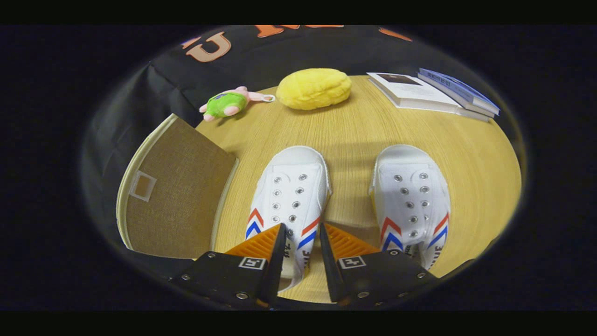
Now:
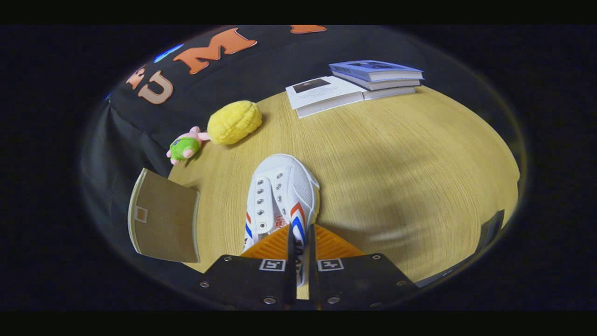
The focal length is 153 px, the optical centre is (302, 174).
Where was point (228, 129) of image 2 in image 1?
[317, 92]
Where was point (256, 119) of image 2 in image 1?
[348, 92]
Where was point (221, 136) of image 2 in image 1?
[302, 97]
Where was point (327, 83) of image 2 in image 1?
[418, 84]
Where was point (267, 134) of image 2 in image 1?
[358, 112]
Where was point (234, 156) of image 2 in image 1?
[307, 124]
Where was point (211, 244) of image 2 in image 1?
hidden
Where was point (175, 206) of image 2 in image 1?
[205, 177]
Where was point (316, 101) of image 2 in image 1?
[418, 98]
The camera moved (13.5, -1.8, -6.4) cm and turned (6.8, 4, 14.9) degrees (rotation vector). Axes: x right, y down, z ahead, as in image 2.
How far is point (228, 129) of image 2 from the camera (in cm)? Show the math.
Match in image 1: (317, 92)
Lens distortion: too large to triangulate
Estimated depth: about 30.0 cm
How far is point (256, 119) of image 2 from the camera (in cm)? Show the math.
Match in image 1: (348, 92)
Lens distortion: too large to triangulate
Estimated depth: about 32.6 cm
